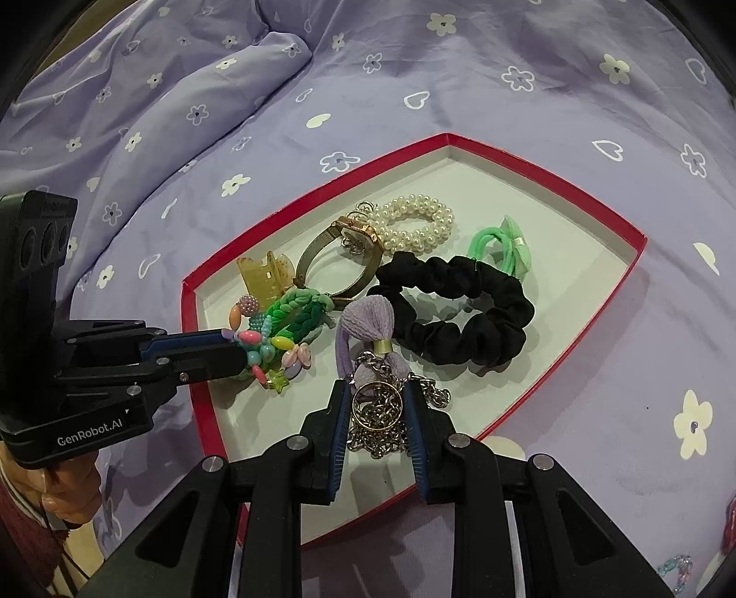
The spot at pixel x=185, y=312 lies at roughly 179 mm from the camera.
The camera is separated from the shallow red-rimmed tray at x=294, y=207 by 214 mm.
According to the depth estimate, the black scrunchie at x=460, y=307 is 153 mm from the camera.
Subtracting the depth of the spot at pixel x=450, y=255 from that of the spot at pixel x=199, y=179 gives 165 mm.
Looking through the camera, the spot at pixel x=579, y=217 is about 163 mm away.
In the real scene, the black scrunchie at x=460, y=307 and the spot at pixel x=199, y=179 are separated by 426 mm, point to point.
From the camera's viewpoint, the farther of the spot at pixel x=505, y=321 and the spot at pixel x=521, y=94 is the spot at pixel x=521, y=94.
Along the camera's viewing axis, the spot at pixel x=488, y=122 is 231 mm out.
